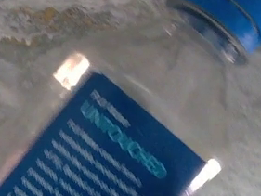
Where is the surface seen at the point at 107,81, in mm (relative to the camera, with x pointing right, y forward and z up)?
(-6, 90, 4)

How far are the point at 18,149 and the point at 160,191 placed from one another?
1.50 inches

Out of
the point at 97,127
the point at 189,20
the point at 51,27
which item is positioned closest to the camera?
the point at 97,127

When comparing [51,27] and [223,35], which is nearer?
[223,35]

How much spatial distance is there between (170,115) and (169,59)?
0.06m

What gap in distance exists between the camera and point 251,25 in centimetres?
10.8

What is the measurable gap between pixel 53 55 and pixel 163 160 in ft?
0.23

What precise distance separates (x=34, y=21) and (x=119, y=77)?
0.07 m

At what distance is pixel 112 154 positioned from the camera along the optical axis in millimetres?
90

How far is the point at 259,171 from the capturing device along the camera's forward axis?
0.505 feet

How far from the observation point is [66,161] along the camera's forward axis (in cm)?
9.0

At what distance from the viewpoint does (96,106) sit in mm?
90

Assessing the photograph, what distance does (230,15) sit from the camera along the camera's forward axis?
10.6 centimetres

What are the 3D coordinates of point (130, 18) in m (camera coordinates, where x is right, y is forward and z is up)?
(0.000, 0.145, 0.030)

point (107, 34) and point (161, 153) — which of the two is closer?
point (161, 153)

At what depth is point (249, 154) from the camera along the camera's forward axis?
0.15m

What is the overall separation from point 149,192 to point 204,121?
65 mm

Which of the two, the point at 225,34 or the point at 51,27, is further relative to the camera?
the point at 51,27

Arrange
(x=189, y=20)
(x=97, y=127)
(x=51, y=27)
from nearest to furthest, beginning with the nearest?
1. (x=97, y=127)
2. (x=189, y=20)
3. (x=51, y=27)

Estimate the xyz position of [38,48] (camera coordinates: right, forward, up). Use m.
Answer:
(-0.036, 0.142, 0.020)

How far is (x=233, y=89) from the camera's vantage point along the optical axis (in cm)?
15.1

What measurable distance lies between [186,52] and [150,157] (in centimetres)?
6.7

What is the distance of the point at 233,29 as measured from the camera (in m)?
0.11
